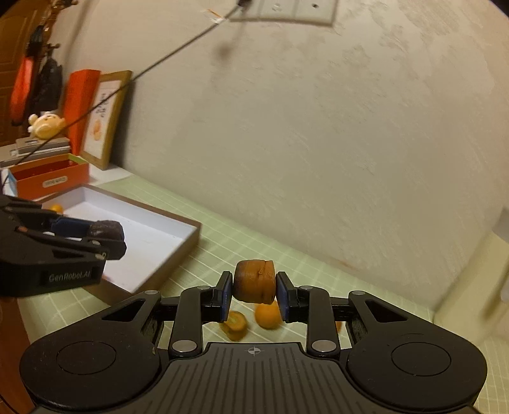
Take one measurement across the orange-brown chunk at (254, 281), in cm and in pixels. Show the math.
True size ≈ 2.7 cm
Opposite edges: (253, 303), (256, 259)
Apparent size = √((256 - 253)² + (303 - 259)²) = 44 px
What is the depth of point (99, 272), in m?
0.131
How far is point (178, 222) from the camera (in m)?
0.428
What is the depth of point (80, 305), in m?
0.233
